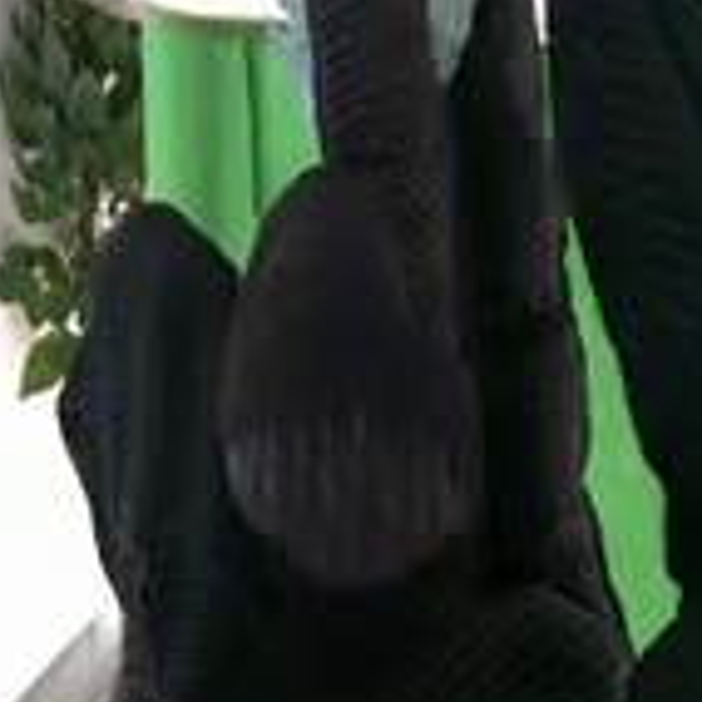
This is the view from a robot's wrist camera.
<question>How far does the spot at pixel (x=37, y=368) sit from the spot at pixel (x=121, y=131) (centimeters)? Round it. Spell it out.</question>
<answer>Seventy-three centimetres</answer>
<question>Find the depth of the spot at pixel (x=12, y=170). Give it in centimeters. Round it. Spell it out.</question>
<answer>Two hundred sixty centimetres</answer>
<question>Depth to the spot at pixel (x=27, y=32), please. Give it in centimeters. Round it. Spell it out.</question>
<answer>Two hundred fifty-four centimetres</answer>
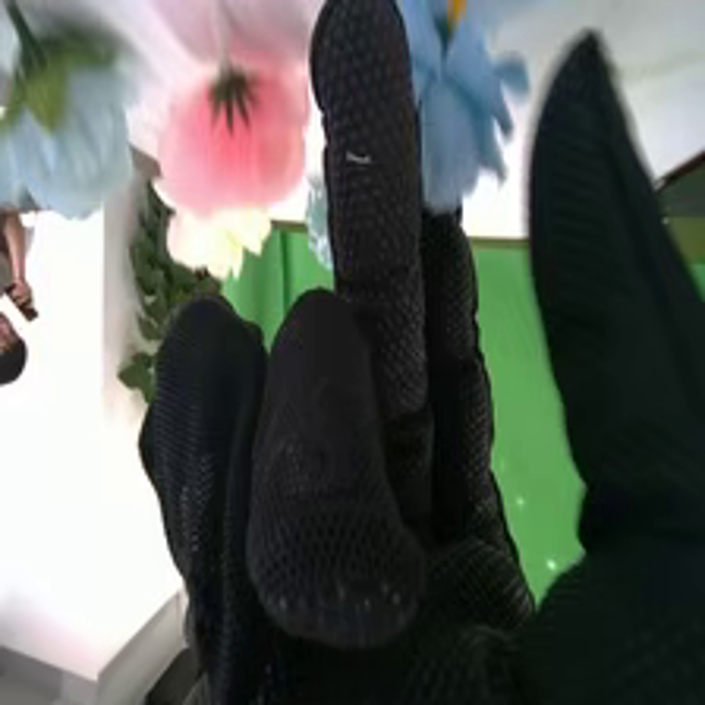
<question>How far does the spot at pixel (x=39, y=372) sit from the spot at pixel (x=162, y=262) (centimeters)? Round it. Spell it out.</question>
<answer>Ninety-two centimetres</answer>
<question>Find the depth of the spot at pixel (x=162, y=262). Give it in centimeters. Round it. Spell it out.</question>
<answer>Two hundred sixty-three centimetres</answer>
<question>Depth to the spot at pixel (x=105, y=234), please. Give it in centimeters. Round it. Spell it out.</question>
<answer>Two hundred forty-four centimetres</answer>
